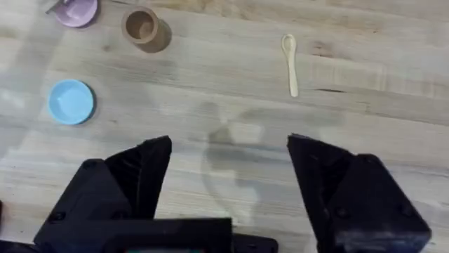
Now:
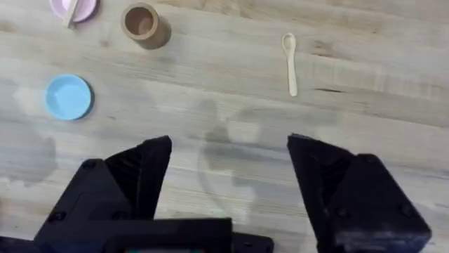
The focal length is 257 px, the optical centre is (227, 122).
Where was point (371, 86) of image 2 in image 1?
[372, 85]
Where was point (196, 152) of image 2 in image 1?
[199, 154]
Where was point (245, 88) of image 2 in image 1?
[246, 90]
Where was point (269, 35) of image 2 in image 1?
[269, 36]
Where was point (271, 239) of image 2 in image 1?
[275, 240]
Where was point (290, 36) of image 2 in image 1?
[289, 37]
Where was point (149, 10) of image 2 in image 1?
[149, 14]
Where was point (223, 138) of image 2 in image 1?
[225, 139]
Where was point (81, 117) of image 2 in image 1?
[83, 121]
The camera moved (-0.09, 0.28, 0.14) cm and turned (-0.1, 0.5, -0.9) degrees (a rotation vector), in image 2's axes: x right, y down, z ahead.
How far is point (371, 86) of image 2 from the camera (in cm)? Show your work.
Match in image 1: (372, 85)
Lens distortion: small
Corrected for the turn = (372, 85) rotated by (0.1, -0.5, 0.9) degrees = (370, 87)
Shift in x = 370 - 371 = -1 px, too small to triangulate
Estimated depth ≈ 46.3 cm
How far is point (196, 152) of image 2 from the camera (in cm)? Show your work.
Match in image 1: (199, 154)
Lens distortion: small
Corrected for the turn = (199, 154) rotated by (0.1, -0.5, 0.9) degrees = (196, 153)
Shift in y = 153 - 152 = 1 px, too small to triangulate
Estimated depth ≈ 45.9 cm
